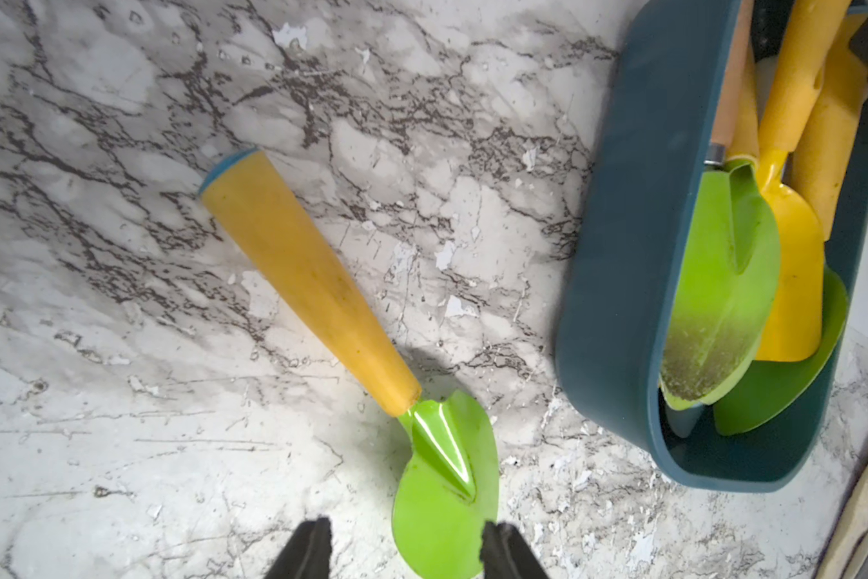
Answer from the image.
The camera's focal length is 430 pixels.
Q1. How far should the end effector advance along its axis to be level with the shovel at <308, 278>?
A) 3 centimetres B) 7 centimetres
A1. B) 7 centimetres

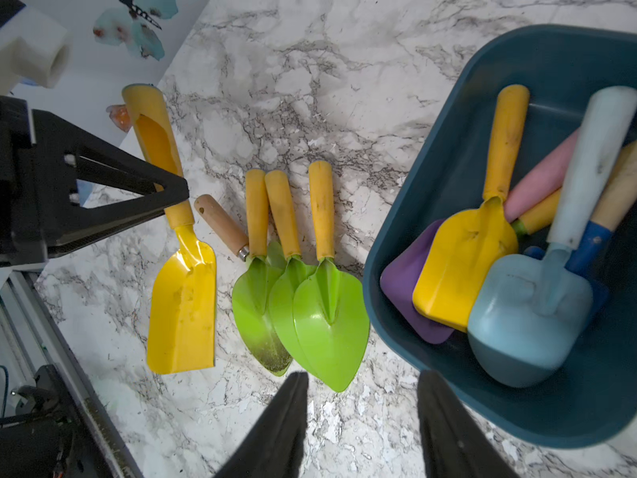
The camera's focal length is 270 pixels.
Q2. How far should the end effector advance along its axis to be level with the storage box at <571, 413>?
A) 7 centimetres B) 15 centimetres C) 4 centimetres D) 30 centimetres
A2. C) 4 centimetres

